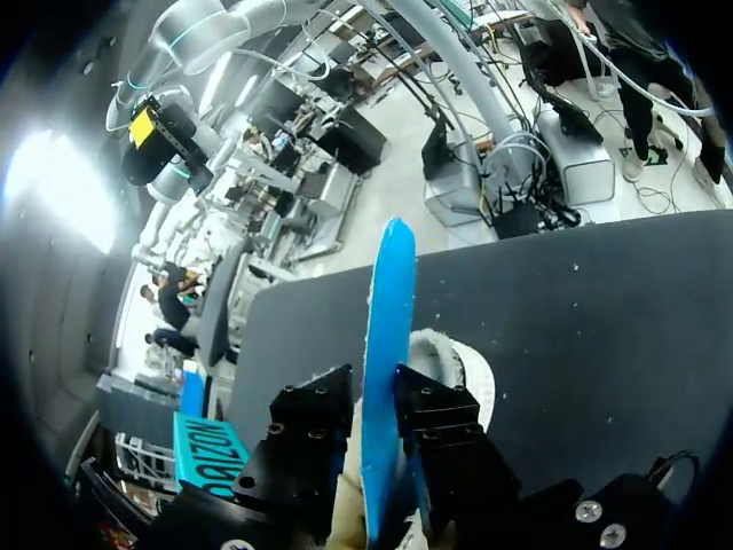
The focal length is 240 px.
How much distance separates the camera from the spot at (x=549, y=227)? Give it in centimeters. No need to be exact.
I'd estimate 70 cm.
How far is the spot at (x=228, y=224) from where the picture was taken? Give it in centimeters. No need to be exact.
Roughly 346 cm from the viewpoint.
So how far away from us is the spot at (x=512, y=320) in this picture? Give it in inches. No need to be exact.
About 6 in from the camera.
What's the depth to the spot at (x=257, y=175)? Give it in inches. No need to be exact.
It's roughly 70 in from the lens.
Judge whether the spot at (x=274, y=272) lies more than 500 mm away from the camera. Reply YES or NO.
YES
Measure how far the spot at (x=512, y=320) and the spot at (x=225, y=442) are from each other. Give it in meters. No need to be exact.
Roughly 0.56 m.
